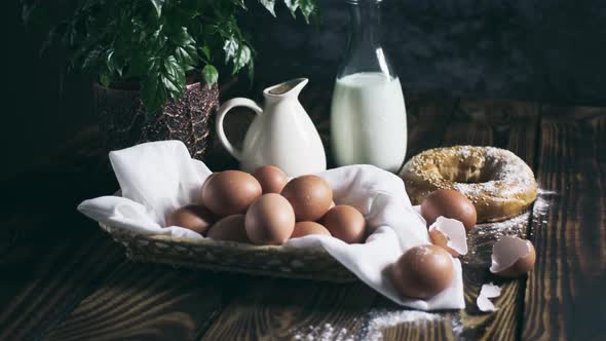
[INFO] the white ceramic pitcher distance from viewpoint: 1.32 m
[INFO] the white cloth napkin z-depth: 1.22 m
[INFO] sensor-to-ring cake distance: 1.37 m
